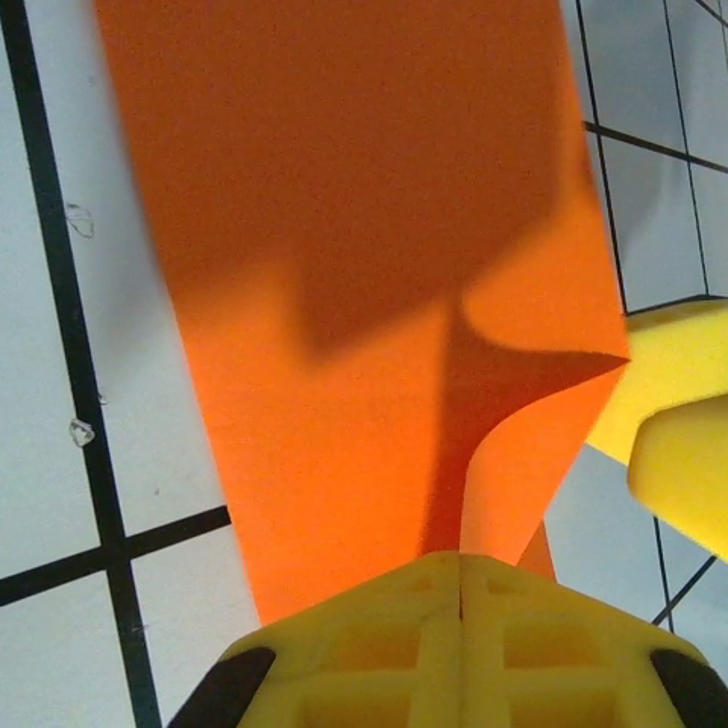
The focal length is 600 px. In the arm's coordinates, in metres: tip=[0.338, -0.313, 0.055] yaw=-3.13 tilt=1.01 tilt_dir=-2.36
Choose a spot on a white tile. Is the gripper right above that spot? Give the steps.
White tile: pixel (193, 590)
Going straight down, the gripper lands at: (311, 562)
Offset right in the picture ≈ -0.020 m
Offset up in the picture ≈ -0.004 m
Picture right, in the arm's axes = (cos(yaw), sin(yaw)) = (cos(-3.13), sin(-3.13)) = (-1.000, -0.012)
Picture up, in the arm's axes = (-sin(yaw), cos(yaw)) = (0.012, -1.000)
Move = offset right × picture right + offset up × picture up = -0.020 × (-1.000, -0.012) + (-0.004) × (0.012, -1.000) = (0.020, 0.004) m
Goal = tip + move = (0.338, -0.313) + (0.020, 0.004) = (0.358, -0.309) m
Length of the move = √(0.020² + 0.004²) = 0.02040 m
Lined up (within 0.02 m)? 0.02040 ≥ 0.02, so no
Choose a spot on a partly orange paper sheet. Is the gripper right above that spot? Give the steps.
Partly orange paper sheet: pixel (364, 181)
Going straight down, the gripper lands at: (311, 562)
Offset right in the picture ≈ 0.000 m
Offset up in the picture ≈ 0.075 m
Picture right, in the arm's axes = (cos(yaw), sin(yaw)) = (cos(-3.13), sin(-3.13)) = (-1.000, -0.012)
Picture up, in the arm's axes = (-sin(yaw), cos(yaw)) = (0.012, -1.000)
Move = offset right × picture right + offset up × picture up = 0.000 × (-1.000, -0.012) + 0.075 × (0.012, -1.000) = (0.001, -0.075) m
Goal = tip + move = (0.338, -0.313) + (0.001, -0.075) = (0.339, -0.388) m
Length of the move = √(0.001² + (-0.075)²) = 0.075 m
Lined up (within 0.02 m)? 0.075 ≥ 0.02, so no
